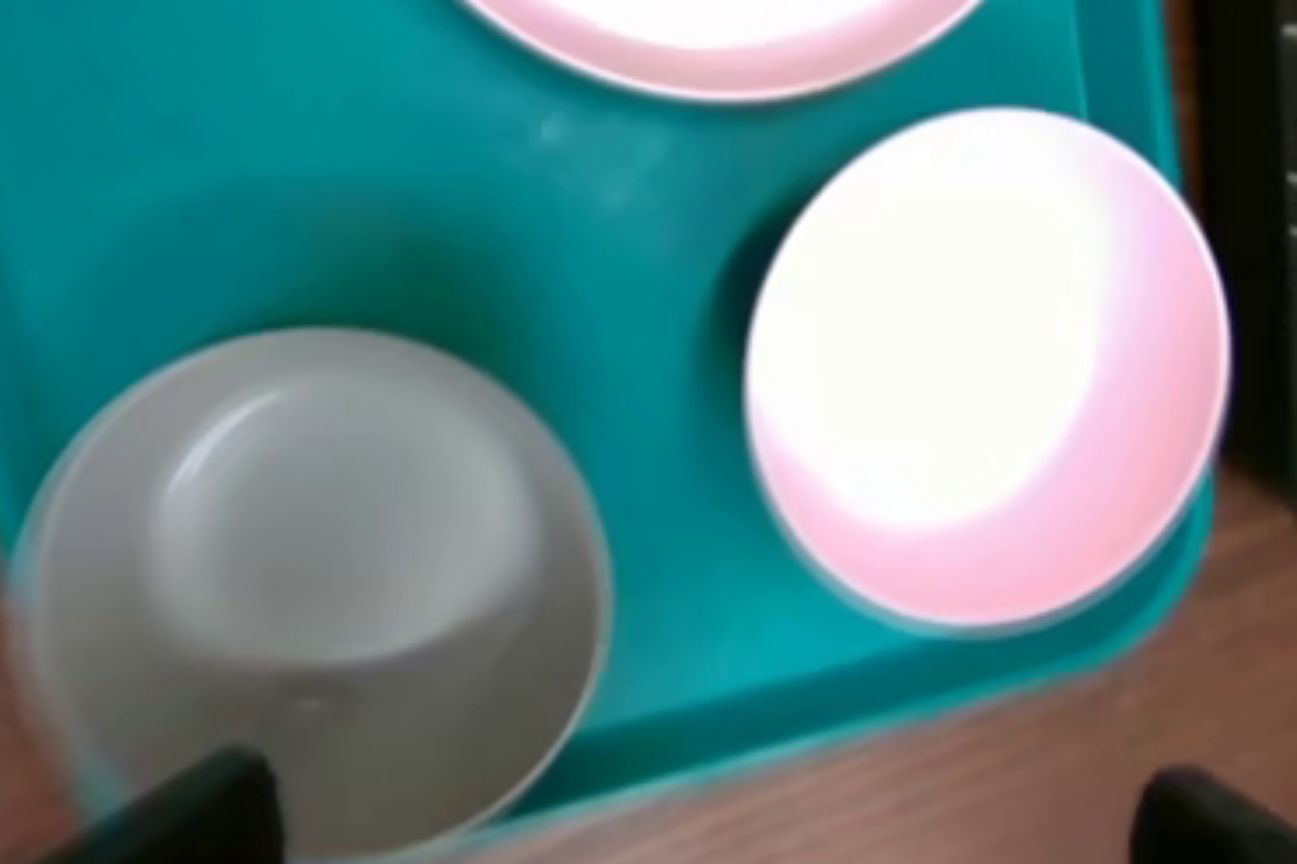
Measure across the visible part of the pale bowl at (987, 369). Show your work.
True size ≈ 12.3 cm
Edges: (985, 110), (985, 624)
Size in pixels = 624 − 110 = 514 px
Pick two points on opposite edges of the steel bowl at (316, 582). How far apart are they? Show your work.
True size ≈ 12.2 cm
Edges: (12, 598), (610, 598)
Size in pixels = 610 − 12 = 598 px
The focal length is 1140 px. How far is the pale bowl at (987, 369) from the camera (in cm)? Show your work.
Distance = focal length × true size ÷ size in pixels = 1140 × 12.3 ÷ 514 = 27.3 cm
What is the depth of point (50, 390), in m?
0.267
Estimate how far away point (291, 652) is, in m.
0.285
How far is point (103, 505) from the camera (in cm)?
24.6
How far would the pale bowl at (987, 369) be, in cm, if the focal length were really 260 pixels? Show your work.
Distance = focal length × true size ÷ size in pixels = 260 × 12.3 ÷ 514 = 6.2 cm
